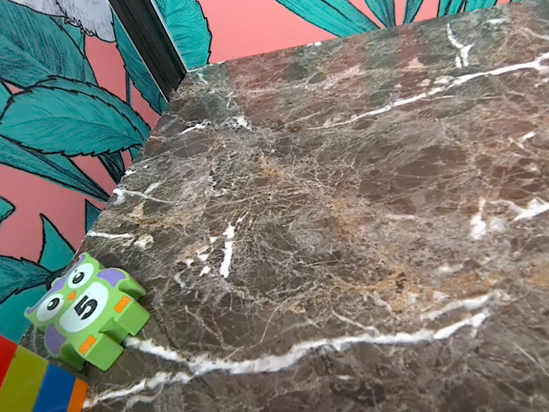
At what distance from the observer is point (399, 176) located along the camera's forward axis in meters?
0.234

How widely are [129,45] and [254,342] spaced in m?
0.390

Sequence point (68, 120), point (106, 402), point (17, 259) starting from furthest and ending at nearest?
point (68, 120), point (17, 259), point (106, 402)

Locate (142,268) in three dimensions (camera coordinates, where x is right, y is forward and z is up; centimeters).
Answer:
(-8.8, 26.0, -4.0)

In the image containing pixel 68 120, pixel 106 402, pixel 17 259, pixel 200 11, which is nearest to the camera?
pixel 106 402

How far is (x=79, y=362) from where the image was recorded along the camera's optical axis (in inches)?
8.68

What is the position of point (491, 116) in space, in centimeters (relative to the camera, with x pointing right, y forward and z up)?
(14.6, 24.0, 5.6)

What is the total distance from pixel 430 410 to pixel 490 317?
4.9 cm

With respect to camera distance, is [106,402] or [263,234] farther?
[263,234]

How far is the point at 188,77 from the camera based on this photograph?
436 millimetres

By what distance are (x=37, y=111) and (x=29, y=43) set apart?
54mm

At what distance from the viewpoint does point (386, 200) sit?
0.225 metres

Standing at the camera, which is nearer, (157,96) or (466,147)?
(466,147)

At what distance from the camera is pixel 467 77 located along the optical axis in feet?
0.899

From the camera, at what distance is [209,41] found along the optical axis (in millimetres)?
466

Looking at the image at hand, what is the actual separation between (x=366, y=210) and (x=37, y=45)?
0.323 m

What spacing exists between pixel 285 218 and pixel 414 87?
0.146 m

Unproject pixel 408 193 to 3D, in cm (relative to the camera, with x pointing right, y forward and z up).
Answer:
(8.3, 22.2, 0.7)

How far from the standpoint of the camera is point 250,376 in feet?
0.599

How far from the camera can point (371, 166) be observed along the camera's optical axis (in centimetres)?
24.8

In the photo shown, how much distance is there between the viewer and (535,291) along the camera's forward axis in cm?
15.9

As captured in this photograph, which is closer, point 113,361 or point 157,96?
point 113,361

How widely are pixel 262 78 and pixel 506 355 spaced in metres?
0.310
